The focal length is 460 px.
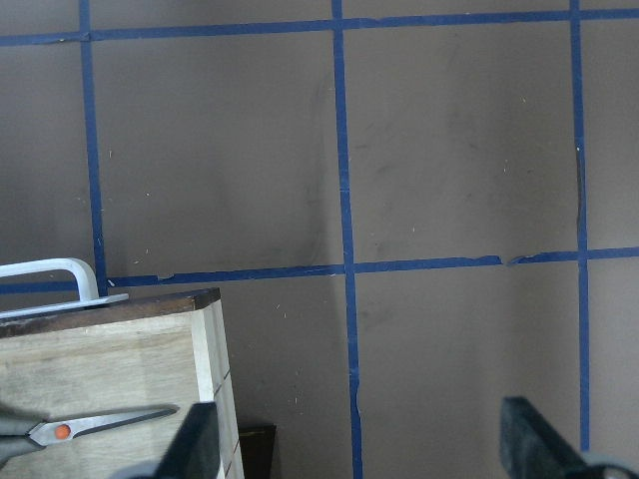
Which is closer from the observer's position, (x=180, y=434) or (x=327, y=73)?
(x=180, y=434)

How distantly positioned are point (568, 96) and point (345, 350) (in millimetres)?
335

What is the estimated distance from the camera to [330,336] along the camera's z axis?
0.46 metres

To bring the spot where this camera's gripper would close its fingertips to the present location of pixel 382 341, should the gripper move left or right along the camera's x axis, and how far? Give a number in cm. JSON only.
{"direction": "right", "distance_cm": 5.0}

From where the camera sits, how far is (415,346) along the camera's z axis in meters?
0.47

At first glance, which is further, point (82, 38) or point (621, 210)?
point (621, 210)

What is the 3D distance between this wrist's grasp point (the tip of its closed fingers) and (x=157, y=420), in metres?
0.23

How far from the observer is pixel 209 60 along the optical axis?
44.2 centimetres

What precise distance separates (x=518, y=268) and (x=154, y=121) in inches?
15.19

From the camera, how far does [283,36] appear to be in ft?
1.45

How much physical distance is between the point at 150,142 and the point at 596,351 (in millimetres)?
492

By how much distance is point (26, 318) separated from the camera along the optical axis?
0.28 m

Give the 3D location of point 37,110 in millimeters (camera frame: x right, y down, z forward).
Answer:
(-270, -125, 439)

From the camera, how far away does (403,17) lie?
0.45 m

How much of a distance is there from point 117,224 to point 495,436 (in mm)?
434

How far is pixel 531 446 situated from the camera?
12.3 cm

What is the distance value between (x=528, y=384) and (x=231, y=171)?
36.8 centimetres

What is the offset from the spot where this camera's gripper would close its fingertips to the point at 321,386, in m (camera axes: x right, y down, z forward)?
(-0.011, 0.088, 0.303)

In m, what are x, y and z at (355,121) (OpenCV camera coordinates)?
(0.034, -0.117, 0.450)

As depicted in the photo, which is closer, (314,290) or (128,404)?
(128,404)

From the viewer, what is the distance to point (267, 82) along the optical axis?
0.45 meters

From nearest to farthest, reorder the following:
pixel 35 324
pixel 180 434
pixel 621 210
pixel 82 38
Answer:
1. pixel 180 434
2. pixel 35 324
3. pixel 82 38
4. pixel 621 210

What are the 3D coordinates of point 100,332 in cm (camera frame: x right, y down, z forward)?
(-15.9, 6.6, 33.4)

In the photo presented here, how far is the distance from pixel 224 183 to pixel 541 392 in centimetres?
38.3

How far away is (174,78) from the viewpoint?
44.2 cm

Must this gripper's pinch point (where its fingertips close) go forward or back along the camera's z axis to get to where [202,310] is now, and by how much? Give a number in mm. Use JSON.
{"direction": "forward", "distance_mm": 131}

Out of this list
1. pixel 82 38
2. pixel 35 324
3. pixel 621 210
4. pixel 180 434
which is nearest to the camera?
pixel 180 434
